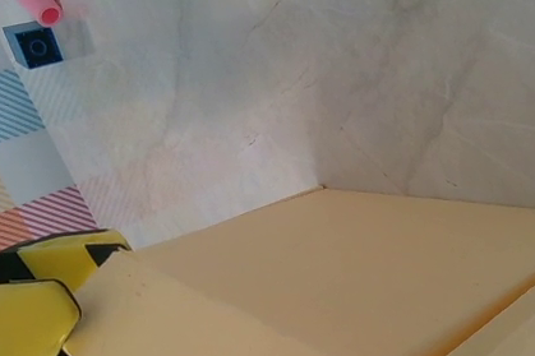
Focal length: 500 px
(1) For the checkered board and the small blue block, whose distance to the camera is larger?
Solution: The checkered board.
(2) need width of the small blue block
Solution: 4.1 centimetres.
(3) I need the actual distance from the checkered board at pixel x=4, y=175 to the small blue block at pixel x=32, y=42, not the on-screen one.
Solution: 31.2 centimetres.
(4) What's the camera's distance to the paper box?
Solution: 12.9 centimetres.
